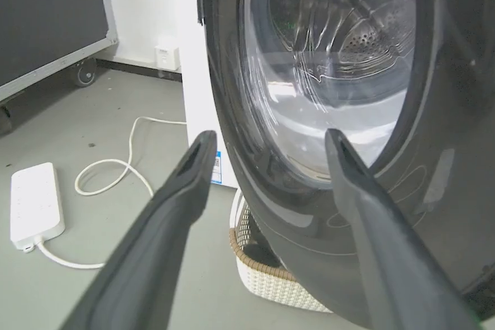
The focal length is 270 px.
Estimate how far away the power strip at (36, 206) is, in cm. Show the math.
Real span ≈ 10.4 cm
Endpoints: (10, 211), (60, 203)
Span in the image = √((60 − 10)² + (211 − 203)²) = 51 px
Distance = focal length × real span ÷ span in the image = 270 × 10.4 ÷ 51 = 55.1 cm
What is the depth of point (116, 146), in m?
0.816
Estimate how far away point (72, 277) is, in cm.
50.9
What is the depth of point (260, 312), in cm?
50.1
